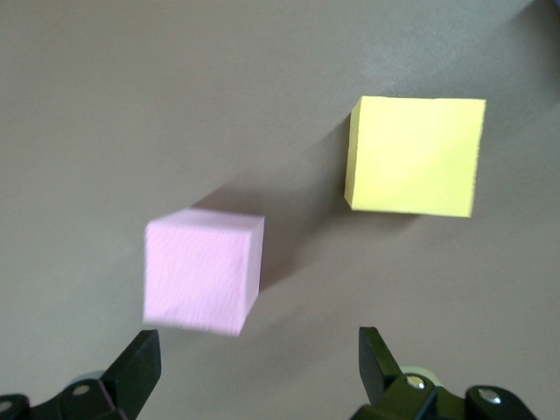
- Which side edge of the image, left or right, would the yellow cube at column 413, row 150 reach first if pushed sideways along the shortest route out?
- right
- If the robot's leftward approach in the camera view was meant to end in line with the yellow cube at column 413, row 150, which error did it make, overshot or stopped short?
- overshot
